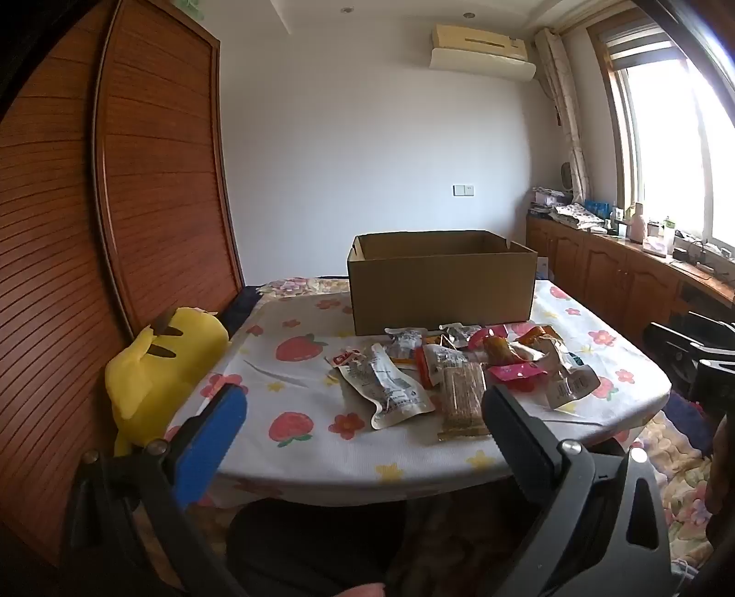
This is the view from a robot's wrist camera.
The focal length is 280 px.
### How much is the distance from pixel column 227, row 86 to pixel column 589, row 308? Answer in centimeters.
Around 321.2 centimeters.

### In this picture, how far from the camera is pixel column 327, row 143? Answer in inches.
Around 74.4 inches.

